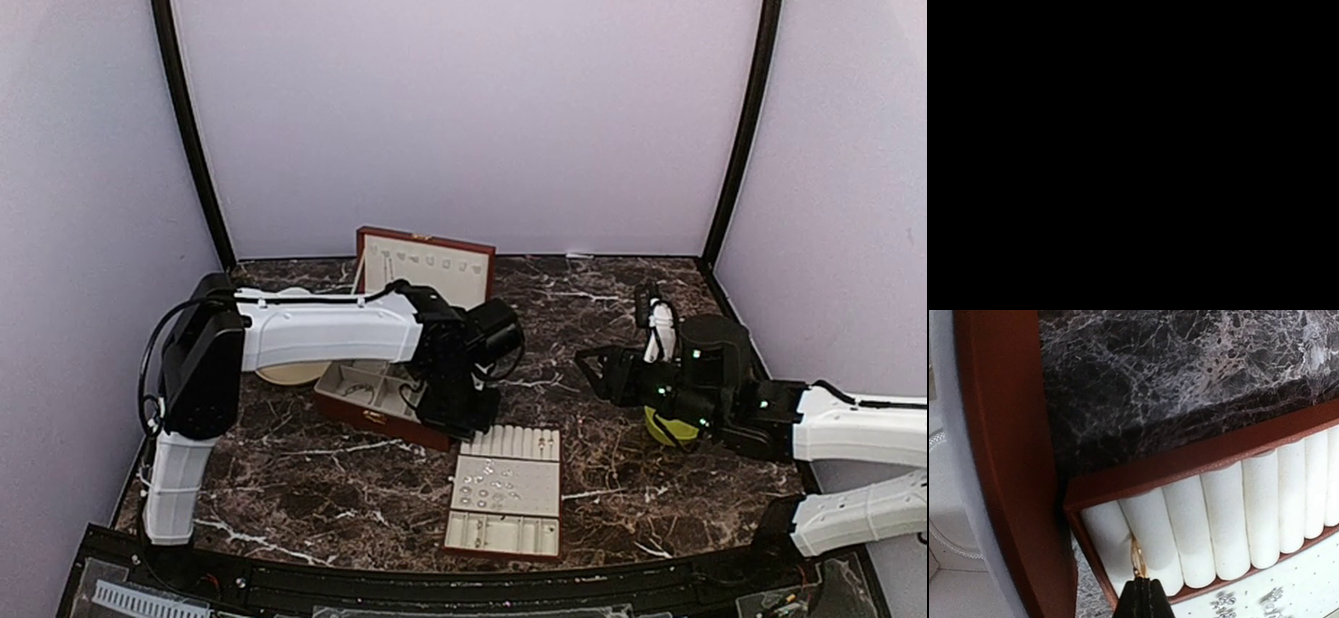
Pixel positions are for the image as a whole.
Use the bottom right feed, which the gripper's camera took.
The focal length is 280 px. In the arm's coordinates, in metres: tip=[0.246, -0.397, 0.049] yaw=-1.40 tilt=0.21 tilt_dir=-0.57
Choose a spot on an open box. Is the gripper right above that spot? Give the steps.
Open box: pixel (999, 410)
Going straight down, the gripper lands at: (1140, 574)
Error right in the image ~ -0.033 m
Error up in the image ~ 0.070 m
Image right, in the arm's axes = (cos(yaw), sin(yaw)) = (cos(-1.40), sin(-1.40)) = (0.170, -0.985)
Image up, in the arm's axes = (-sin(yaw), cos(yaw)) = (0.985, 0.170)
Move = error right * image right + error up * image up = -0.033 * (0.170, -0.985) + 0.070 * (0.985, 0.170) = (0.063, 0.044) m
Target = tip + move = (0.246, -0.397) + (0.063, 0.044) = (0.309, -0.353) m
Length of the move = sqrt(0.063**2 + 0.044**2) = 0.077 m
Lined up (within 0.02 m)? 0.077 >= 0.02, so no
